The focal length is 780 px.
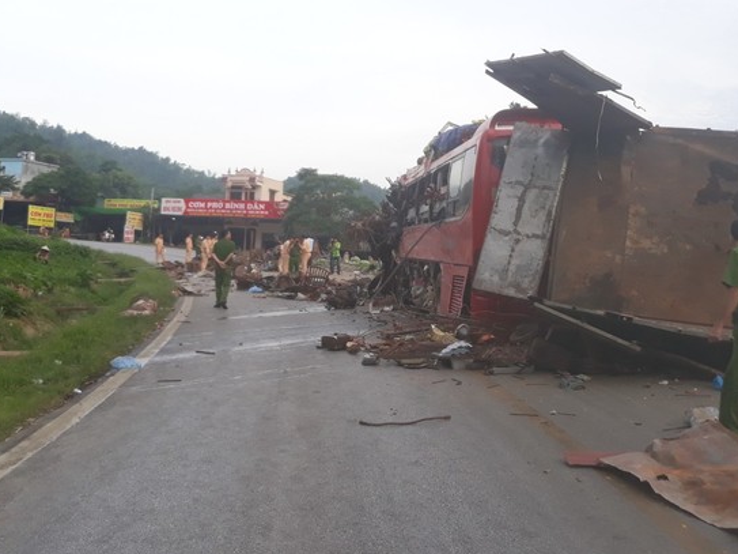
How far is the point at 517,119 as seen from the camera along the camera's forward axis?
11.4 meters

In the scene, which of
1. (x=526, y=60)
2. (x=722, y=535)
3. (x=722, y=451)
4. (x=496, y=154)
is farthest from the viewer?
(x=496, y=154)

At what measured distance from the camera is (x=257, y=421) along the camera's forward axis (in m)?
6.84

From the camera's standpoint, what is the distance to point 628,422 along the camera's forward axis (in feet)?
21.5

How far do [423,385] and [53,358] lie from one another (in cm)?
459

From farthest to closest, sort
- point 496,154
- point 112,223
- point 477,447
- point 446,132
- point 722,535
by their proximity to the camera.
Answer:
1. point 112,223
2. point 446,132
3. point 496,154
4. point 477,447
5. point 722,535

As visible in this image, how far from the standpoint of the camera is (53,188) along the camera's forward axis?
74474mm

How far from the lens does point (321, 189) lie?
62.3 m

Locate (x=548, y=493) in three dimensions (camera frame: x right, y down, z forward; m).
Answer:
(1.10, 1.32, 4.74)

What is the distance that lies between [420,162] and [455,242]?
5.41 m

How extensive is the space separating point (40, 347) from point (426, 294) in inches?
289

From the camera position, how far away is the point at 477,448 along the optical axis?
582 centimetres

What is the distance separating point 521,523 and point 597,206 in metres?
5.89

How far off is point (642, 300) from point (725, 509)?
5142 millimetres

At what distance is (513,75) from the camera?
837 centimetres

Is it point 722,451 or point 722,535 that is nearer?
point 722,535

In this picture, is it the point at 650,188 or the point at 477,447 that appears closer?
the point at 477,447

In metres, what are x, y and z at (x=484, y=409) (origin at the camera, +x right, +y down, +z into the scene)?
(1.08, 1.23, 7.24)

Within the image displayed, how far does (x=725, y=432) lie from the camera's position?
5044 mm

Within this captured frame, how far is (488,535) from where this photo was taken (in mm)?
4066

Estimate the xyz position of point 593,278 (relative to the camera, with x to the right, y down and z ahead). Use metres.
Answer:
(2.70, 0.02, 9.27)

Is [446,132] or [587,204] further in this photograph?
[446,132]

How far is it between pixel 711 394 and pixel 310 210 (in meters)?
54.9
